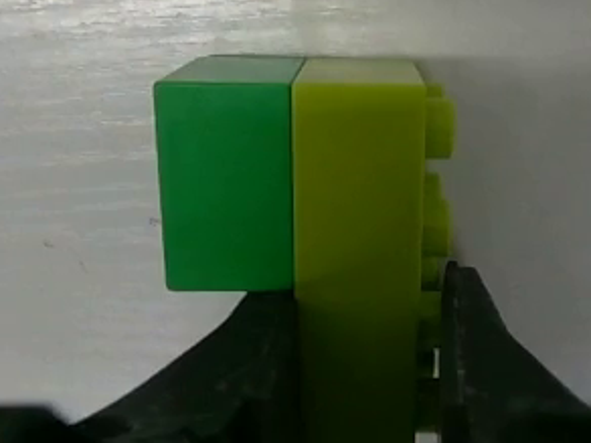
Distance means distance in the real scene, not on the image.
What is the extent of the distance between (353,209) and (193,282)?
0.027 metres

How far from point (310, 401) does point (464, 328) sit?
0.109ft

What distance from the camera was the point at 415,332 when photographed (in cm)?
12.4

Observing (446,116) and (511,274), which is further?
(511,274)

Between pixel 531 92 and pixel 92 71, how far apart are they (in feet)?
0.265

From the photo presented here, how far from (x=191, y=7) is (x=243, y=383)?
7.8 centimetres

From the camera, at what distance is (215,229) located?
4.84 inches

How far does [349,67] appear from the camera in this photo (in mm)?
129

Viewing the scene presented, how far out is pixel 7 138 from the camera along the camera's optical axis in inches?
6.24

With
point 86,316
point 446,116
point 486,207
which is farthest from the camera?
point 86,316

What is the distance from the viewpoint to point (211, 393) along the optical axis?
0.088m

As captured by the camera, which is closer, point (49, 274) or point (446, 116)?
point (446, 116)

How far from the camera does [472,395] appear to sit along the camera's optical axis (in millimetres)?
82

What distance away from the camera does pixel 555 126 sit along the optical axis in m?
0.140

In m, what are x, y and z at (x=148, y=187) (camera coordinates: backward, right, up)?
(-0.157, -0.027, 0.007)

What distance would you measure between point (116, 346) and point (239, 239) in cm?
5.7

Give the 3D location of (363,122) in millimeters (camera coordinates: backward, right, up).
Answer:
(-114, 10, 14)

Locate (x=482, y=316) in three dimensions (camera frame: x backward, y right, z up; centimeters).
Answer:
(-11.0, 2.6, -1.3)

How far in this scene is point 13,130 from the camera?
0.158m

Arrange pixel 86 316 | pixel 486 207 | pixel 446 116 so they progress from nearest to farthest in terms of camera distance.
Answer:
1. pixel 446 116
2. pixel 486 207
3. pixel 86 316

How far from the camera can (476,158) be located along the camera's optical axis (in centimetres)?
14.4

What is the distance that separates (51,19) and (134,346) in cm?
6.6
